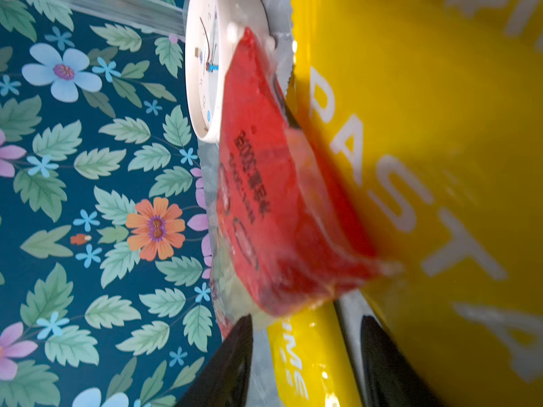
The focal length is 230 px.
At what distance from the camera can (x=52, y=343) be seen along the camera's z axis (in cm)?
37.7

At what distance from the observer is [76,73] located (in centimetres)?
42.5

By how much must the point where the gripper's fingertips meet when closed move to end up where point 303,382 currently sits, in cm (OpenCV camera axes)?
(0.6, 5.0, 3.9)

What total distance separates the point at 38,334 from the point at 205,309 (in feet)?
0.703

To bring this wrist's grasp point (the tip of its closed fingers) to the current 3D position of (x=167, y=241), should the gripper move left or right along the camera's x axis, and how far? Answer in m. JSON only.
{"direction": "left", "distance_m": 0.199}

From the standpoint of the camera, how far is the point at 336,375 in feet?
0.265

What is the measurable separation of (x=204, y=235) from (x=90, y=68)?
331 mm

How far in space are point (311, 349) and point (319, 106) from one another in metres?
0.122

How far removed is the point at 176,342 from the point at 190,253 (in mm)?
143

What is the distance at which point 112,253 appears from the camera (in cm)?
41.6

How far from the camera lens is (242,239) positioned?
9.0cm

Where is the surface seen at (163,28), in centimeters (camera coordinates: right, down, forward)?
(-21.2, -32.7, 48.1)

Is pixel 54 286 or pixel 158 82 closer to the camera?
pixel 54 286

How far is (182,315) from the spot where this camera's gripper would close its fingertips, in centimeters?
41.5

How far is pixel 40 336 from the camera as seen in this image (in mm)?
373

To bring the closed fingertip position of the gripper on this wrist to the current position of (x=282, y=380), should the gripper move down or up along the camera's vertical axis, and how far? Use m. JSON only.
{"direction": "down", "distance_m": 0.066}

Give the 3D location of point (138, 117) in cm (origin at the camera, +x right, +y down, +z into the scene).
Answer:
(-24.0, -14.9, 45.6)

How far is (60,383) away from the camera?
37.6cm

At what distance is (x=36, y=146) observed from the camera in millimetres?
394

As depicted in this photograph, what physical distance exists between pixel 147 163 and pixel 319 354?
43.8 centimetres

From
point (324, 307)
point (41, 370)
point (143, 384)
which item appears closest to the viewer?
point (324, 307)

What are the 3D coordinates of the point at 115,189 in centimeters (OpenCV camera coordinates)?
(-25.8, -2.3, 42.8)

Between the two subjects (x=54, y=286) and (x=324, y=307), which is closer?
(x=324, y=307)

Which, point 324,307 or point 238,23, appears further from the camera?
point 238,23

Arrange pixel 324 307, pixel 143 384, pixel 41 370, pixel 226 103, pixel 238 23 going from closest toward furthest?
pixel 226 103 → pixel 324 307 → pixel 238 23 → pixel 41 370 → pixel 143 384

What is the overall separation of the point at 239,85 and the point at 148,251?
1.396 ft

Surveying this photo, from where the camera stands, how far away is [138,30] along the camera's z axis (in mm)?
473
